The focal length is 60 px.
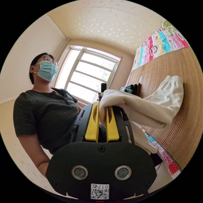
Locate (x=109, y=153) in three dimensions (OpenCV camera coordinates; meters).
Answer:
(0.007, 0.043, 0.042)

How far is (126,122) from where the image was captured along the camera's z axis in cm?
7.7

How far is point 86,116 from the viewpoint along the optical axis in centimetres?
8.5

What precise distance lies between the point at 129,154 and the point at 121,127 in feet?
0.118

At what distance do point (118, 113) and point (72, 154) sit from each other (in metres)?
0.079

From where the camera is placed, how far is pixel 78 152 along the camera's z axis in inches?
1.61

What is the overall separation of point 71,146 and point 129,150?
0.055m

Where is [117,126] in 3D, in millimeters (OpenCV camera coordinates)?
(20, 29, 73)

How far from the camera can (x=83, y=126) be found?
7.2cm

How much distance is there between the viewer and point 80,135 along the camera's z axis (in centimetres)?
6.1

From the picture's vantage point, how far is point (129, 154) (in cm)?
3.9

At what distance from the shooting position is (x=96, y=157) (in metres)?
0.039

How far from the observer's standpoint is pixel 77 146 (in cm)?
4.5

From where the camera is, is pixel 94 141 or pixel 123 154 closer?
pixel 123 154

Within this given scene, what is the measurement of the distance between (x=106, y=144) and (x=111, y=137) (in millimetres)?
14
